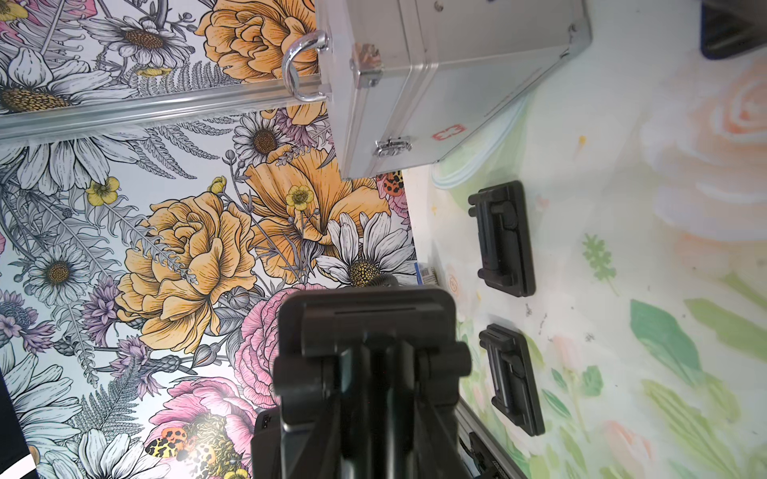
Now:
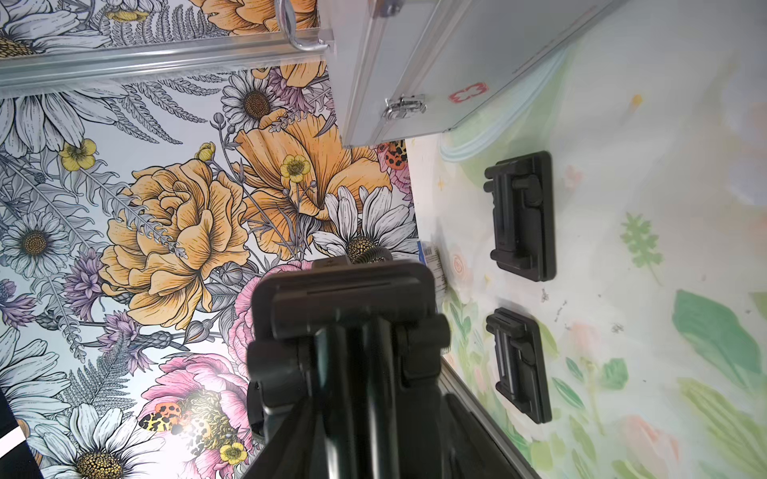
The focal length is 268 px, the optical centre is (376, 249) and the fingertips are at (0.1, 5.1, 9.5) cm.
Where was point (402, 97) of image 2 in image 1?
[390, 139]
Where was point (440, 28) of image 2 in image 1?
[414, 89]
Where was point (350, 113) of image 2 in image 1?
[345, 153]
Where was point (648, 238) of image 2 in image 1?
[603, 254]
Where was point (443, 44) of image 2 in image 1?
[418, 100]
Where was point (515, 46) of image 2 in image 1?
[481, 98]
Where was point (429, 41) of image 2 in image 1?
[406, 100]
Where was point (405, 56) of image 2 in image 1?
[387, 110]
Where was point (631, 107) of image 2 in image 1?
[579, 146]
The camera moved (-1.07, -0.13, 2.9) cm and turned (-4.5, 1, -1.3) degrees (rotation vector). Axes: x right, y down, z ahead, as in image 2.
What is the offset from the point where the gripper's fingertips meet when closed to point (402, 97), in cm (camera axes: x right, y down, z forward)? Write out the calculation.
In image 1: (390, 139)
Lens distortion: small, but non-square pixels can throw off triangulation
Depth by eye ≈ 22.9 cm
Right of the camera ≈ 2.2 cm
Down from the camera ≈ -12.2 cm
Offset = (right, down, depth) − fingertips = (2.2, -12.2, 22.9) − (0.1, 5.1, 9.5) = (2.1, -17.3, 13.4) cm
Would closing now pinch that exact spot? no
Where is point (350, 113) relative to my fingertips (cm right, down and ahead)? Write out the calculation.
In image 1: (345, 153)
Lens distortion: small, but non-square pixels can throw off triangulation
Depth by eye ≈ 24.6 cm
Right of the camera ≈ -2.4 cm
Down from the camera ≈ -11.7 cm
Offset = (right, down, depth) − fingertips = (-2.4, -11.7, 24.6) − (0.1, 5.1, 9.5) = (-2.5, -16.8, 15.1) cm
Would closing now pinch that exact spot? no
